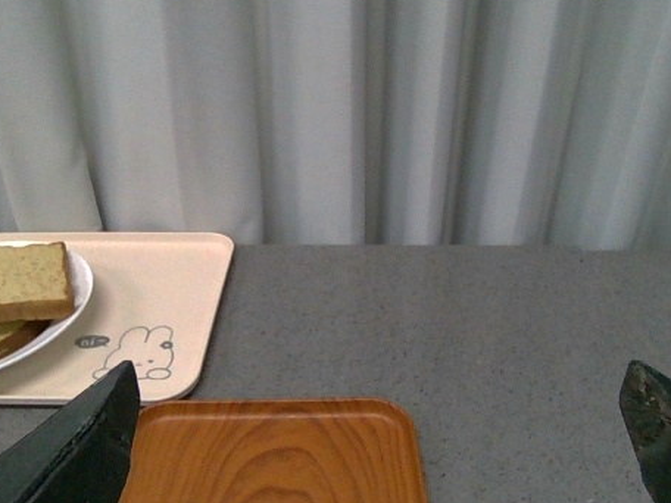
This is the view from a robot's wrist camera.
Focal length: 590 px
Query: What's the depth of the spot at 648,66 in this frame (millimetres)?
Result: 609
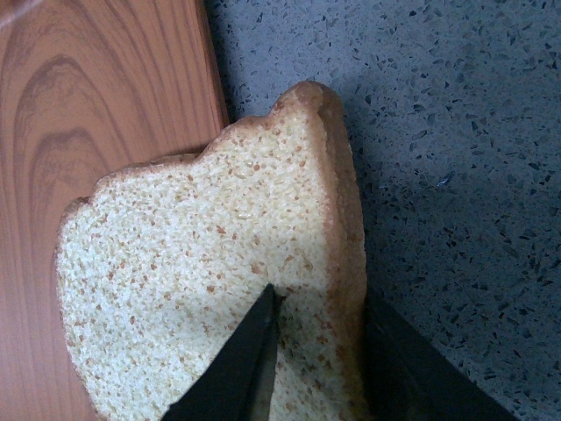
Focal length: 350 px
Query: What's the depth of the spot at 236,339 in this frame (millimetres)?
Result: 75
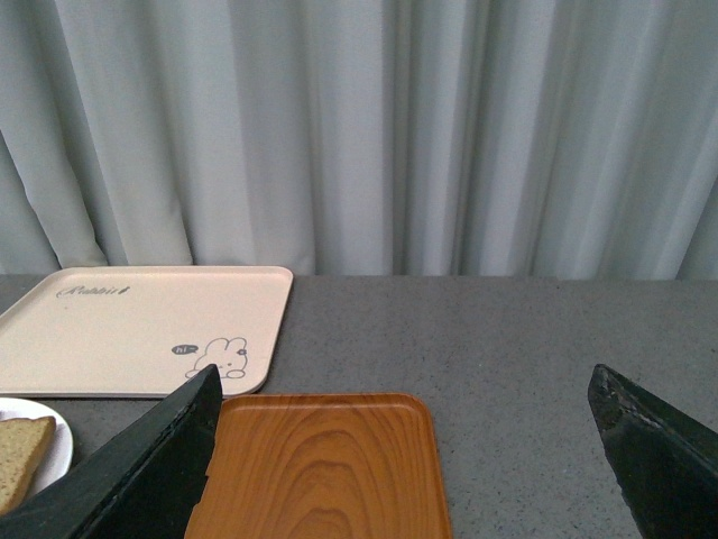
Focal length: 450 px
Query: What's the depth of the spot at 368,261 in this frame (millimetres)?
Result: 697
